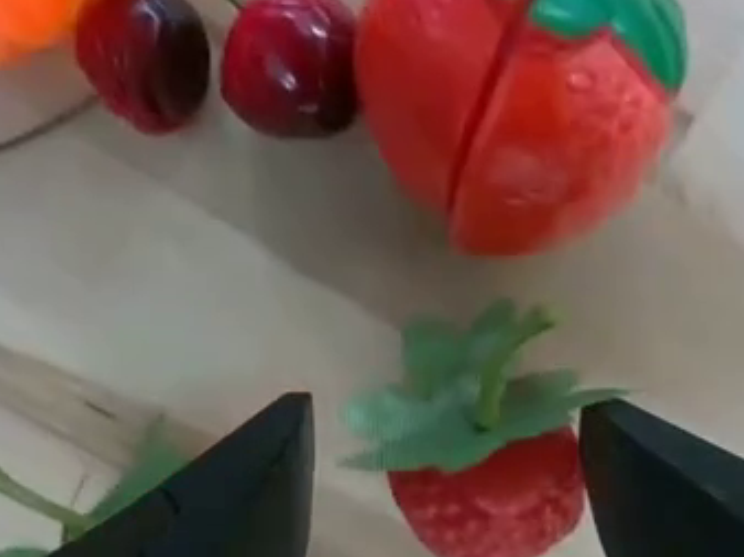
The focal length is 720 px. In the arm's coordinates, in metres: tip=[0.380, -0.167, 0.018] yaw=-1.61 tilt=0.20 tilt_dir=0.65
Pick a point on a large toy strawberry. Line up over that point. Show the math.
Large toy strawberry: pixel (522, 71)
Spot straight below the gripper: (468, 393)
Offset right in the image ≈ 0.006 m
Offset up in the image ≈ 0.049 m
Image right, in the arm's axes = (cos(yaw), sin(yaw)) = (cos(-1.61), sin(-1.61)) = (-0.039, -0.999)
Image up, in the arm's axes = (-sin(yaw), cos(yaw)) = (0.999, -0.039)
Move = offset right × image right + offset up × image up = 0.006 × (-0.039, -0.999) + 0.049 × (0.999, -0.039) = (0.049, -0.008) m
Target = tip + move = (0.380, -0.167) + (0.049, -0.008) = (0.429, -0.175) m
Distance to move = √(0.049² + (-0.008)²) = 0.050 m
Lined up already (within 0.02 m)? 0.050 ≥ 0.02, so no
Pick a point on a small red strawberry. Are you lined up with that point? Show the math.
Small red strawberry: pixel (483, 492)
Spot straight below the gripper: (468, 393)
Offset right in the image ≈ 0.003 m
Offset up in the image ≈ -0.013 m
Image right, in the arm's axes = (cos(yaw), sin(yaw)) = (cos(-1.61), sin(-1.61)) = (-0.039, -0.999)
Image up, in the arm's axes = (-sin(yaw), cos(yaw)) = (0.999, -0.039)
Move = offset right × image right + offset up × image up = 0.003 × (-0.039, -0.999) + (-0.013) × (0.999, -0.039) = (-0.013, -0.002) m
Target = tip + move = (0.380, -0.167) + (-0.013, -0.002) = (0.367, -0.169) m
Distance to move = √((-0.013)² + (-0.002)²) = 0.013 m
Lined up (within 0.02 m)? 0.013 < 0.02, so yes
